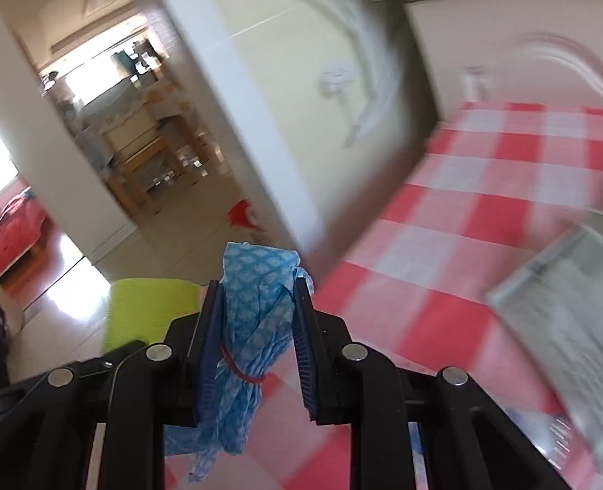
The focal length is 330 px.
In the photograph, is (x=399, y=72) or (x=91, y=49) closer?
(x=399, y=72)

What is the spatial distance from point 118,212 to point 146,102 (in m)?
0.808

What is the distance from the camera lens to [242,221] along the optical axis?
123.0 centimetres

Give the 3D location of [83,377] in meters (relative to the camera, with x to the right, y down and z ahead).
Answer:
(-0.050, 0.034, 0.062)

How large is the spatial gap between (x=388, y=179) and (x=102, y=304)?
1675 millimetres

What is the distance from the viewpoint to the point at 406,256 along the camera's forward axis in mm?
269

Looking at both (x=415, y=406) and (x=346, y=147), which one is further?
(x=346, y=147)

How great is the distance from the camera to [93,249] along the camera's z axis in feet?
6.772

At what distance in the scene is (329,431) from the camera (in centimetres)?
18.9

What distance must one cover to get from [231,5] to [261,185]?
235mm

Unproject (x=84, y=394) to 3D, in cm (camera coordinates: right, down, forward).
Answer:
(-4.9, 3.7, 6.0)

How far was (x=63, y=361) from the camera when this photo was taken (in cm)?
132.2

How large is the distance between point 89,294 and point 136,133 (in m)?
1.112

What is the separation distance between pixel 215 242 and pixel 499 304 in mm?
1526

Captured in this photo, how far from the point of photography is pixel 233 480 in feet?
0.594

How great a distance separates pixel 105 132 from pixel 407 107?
1.895 meters

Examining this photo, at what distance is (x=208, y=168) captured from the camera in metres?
2.419

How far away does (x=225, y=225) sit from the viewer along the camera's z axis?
66.40 inches

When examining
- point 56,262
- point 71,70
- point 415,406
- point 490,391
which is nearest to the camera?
point 415,406

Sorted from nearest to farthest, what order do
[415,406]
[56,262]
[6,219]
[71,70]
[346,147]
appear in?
[415,406]
[346,147]
[56,262]
[6,219]
[71,70]

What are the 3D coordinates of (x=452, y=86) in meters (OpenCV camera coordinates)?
(0.248, -0.238, 0.444)

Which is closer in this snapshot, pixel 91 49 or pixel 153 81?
pixel 153 81

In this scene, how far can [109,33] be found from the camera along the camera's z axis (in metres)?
3.541
